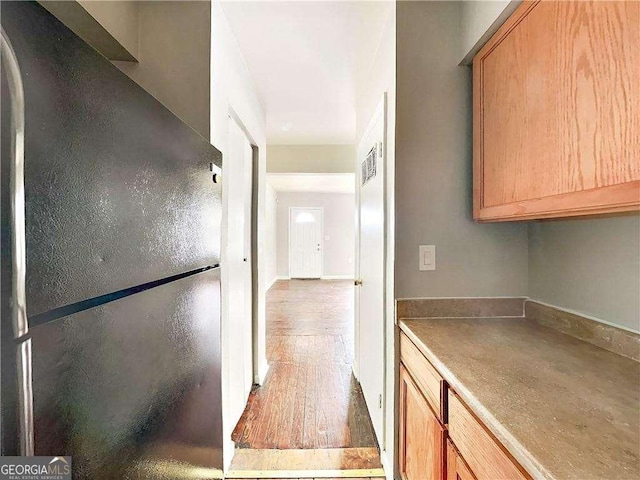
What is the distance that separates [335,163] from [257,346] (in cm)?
292

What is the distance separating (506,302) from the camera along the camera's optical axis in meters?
1.53

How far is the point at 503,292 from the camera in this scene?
5.06 feet

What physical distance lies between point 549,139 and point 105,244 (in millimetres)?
1215

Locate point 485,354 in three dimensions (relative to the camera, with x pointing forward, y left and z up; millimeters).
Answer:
(1075, -549, -380)

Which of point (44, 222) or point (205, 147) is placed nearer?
point (44, 222)

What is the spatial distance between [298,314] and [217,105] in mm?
4011

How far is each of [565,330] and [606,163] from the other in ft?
2.54

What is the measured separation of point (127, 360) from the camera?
505 millimetres

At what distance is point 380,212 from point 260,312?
153 cm

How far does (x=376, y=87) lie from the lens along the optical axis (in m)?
1.98

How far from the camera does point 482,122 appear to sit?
1.41 meters

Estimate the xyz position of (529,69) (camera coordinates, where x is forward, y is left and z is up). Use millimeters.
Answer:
(1110, -718, 584)

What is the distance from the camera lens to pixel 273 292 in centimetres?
728

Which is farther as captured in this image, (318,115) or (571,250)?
(318,115)

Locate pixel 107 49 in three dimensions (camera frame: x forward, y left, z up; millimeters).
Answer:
(1457, 955, 856)

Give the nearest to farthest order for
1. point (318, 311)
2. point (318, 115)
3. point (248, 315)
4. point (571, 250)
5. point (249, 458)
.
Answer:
point (571, 250)
point (249, 458)
point (248, 315)
point (318, 115)
point (318, 311)

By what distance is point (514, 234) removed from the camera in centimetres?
154

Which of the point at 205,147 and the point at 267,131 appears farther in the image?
the point at 267,131

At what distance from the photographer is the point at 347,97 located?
3.02 meters

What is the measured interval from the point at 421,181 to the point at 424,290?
0.51 m

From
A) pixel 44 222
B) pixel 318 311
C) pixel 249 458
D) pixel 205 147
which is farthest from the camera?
pixel 318 311

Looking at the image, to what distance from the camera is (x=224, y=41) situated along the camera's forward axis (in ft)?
5.87
